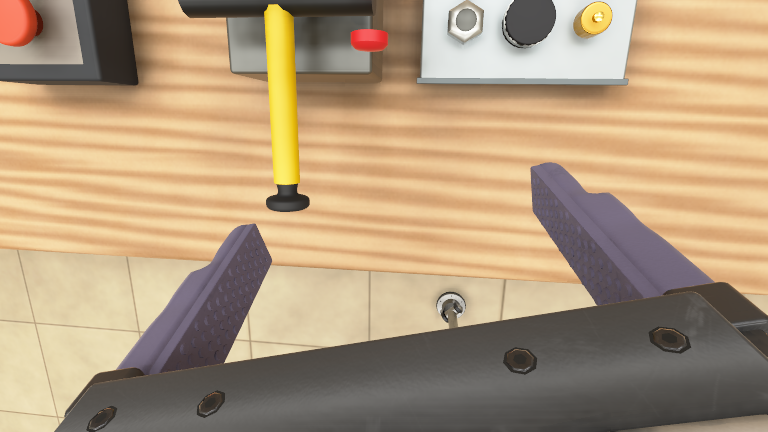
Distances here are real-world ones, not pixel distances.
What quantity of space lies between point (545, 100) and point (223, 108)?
352mm

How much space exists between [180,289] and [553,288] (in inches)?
50.39

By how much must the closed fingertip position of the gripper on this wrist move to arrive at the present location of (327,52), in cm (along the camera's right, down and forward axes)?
(-5.2, -14.1, 17.1)

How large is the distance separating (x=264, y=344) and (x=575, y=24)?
4.571 ft

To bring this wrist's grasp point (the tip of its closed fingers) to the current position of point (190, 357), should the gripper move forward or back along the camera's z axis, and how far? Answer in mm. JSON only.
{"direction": "back", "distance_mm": 51}

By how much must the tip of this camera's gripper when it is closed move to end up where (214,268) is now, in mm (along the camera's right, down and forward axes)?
(-61, 17, -25)

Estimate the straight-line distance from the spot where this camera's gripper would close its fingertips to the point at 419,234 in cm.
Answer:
28.9

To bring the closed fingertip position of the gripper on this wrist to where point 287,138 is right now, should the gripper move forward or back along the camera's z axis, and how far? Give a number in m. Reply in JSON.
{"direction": "forward", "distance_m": 0.144}

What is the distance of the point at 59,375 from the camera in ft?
5.097

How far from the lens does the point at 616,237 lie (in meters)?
0.093

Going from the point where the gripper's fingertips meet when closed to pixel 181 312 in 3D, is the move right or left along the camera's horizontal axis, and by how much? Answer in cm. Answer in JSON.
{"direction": "left", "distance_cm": 6.2}

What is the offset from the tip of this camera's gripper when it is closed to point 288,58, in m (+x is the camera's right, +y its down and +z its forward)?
(-0.075, -0.119, 0.131)

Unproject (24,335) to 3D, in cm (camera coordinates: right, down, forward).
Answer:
(-145.7, 48.4, 152.2)

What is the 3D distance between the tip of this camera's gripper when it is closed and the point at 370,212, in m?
0.286

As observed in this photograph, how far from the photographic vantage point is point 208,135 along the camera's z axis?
43.7 cm

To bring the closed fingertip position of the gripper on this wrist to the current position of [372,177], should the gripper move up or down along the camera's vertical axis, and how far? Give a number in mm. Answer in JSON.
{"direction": "up", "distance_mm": 44}

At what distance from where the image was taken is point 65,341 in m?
1.506

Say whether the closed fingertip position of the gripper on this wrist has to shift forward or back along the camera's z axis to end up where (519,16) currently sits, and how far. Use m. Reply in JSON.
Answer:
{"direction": "forward", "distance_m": 0.174}

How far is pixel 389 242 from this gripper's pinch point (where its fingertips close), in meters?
0.294

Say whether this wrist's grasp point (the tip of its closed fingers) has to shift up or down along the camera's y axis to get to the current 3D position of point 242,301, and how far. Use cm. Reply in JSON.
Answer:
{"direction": "down", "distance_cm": 3.0}
